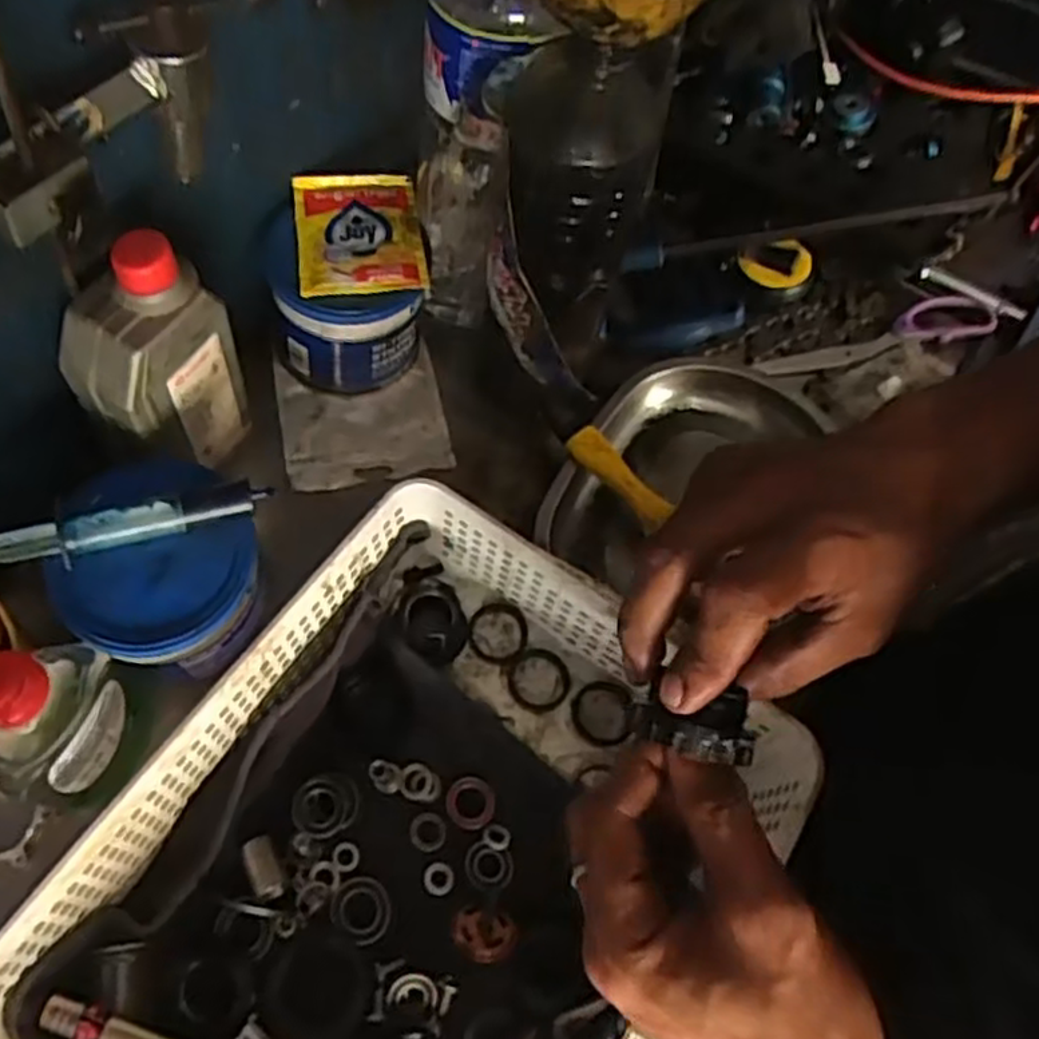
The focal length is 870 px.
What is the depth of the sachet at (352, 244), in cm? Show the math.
Edges: (295, 238), (422, 238)
Actual size ≈ 8.1 cm
Apparent size = 422 - 295 = 127 px
Depth = focal length * actual size / apparent size = 870 * 8.1 / 127 = 55.5 cm
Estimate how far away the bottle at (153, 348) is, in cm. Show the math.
Edges: (153, 229), (153, 442)
Actual size ≈ 12.2 cm
Apparent size = 442 - 229 = 213 px
Depth = focal length * actual size / apparent size = 870 * 12.2 / 213 = 49.8 cm
